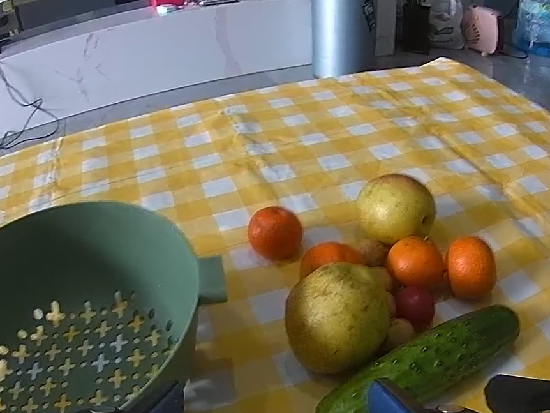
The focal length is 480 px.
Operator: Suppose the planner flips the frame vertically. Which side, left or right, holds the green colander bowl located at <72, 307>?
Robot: left
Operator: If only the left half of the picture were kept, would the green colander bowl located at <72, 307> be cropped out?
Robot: no
